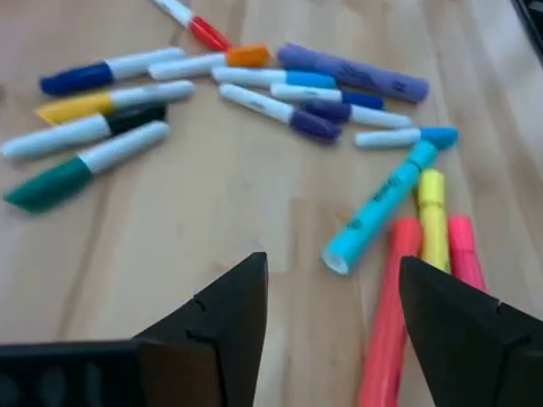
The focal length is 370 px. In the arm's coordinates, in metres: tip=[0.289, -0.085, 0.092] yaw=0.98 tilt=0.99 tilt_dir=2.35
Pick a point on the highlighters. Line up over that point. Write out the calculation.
Highlighters: pixel (415, 239)
Spot straight below the gripper: (274, 343)
Error right in the image ≈ 0.075 m
Error up in the image ≈ 0.059 m
Image right, in the arm's axes = (cos(yaw), sin(yaw)) = (cos(0.98), sin(0.98)) = (0.557, 0.830)
Image up, in the arm's axes = (-sin(yaw), cos(yaw)) = (-0.830, 0.557)
Move = error right × image right + error up × image up = 0.075 × (0.557, 0.830) + 0.059 × (-0.830, 0.557) = (-0.007, 0.095) m
Goal = tip + move = (0.289, -0.085) + (-0.007, 0.095) = (0.282, 0.010) m
Distance to move = √((-0.007)² + 0.095²) = 0.095 m
Lined up before moving (within 0.02 m)? 0.095 ≥ 0.02, so no
